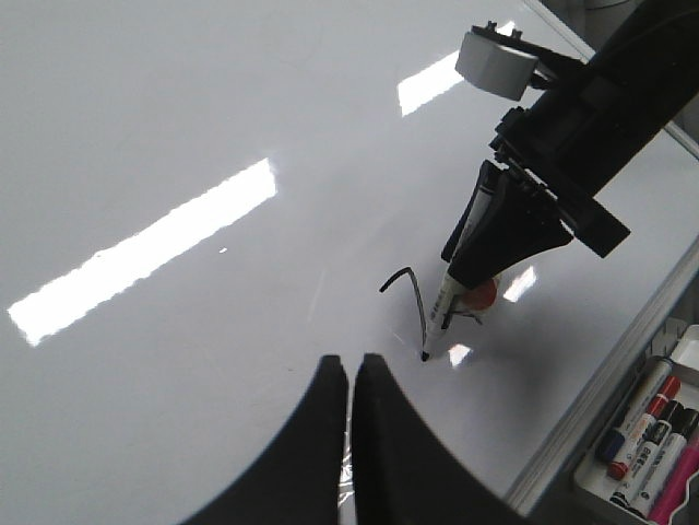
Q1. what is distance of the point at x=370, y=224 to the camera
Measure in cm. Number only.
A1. 42.3

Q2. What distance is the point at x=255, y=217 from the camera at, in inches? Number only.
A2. 15.6

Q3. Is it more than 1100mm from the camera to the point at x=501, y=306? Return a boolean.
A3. False

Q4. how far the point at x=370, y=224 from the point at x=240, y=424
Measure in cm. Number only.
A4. 17.7

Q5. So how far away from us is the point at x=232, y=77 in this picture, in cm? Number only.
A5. 45.5

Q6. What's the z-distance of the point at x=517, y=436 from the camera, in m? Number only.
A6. 0.375

